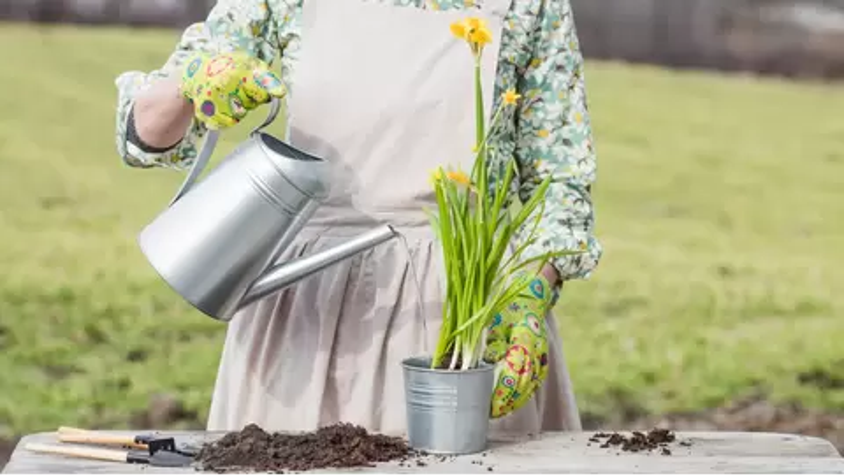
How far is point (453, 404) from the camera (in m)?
2.451
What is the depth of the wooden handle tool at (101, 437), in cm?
246.2
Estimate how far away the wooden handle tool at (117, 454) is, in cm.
240.4
